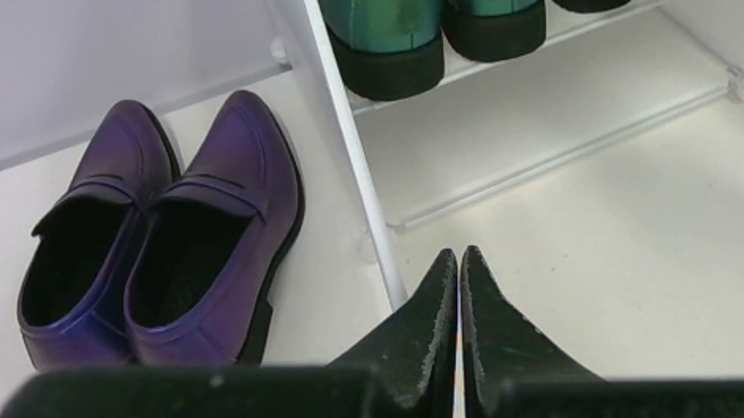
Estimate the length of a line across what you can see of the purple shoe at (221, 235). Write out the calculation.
True size ≈ 10.5 cm
Edges: (154, 215), (284, 254)
Apparent size = √((284 - 154)² + (254 - 215)²) = 136 px
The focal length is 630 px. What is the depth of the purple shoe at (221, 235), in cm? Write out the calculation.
Distance = focal length × true size / apparent size = 630 × 10.5 / 136 = 48.6 cm
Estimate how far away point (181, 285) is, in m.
0.464
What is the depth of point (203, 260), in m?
0.481
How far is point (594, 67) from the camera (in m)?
0.670
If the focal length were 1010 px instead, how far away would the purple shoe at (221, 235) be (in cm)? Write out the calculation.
Distance = focal length × true size / apparent size = 1010 × 10.5 / 136 = 78.0 cm
